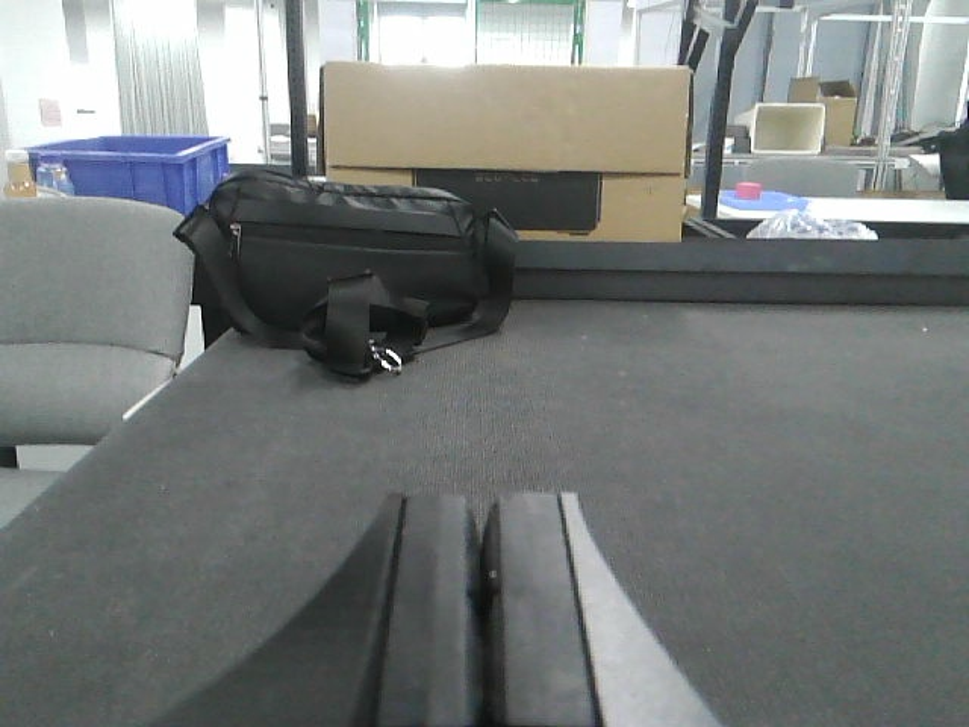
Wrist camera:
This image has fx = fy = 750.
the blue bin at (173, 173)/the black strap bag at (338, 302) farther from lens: the blue bin
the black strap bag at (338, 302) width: 324 mm
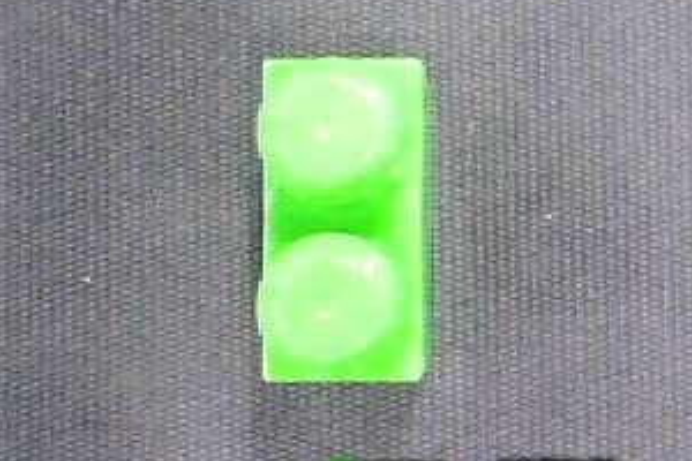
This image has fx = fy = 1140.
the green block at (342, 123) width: 31 mm
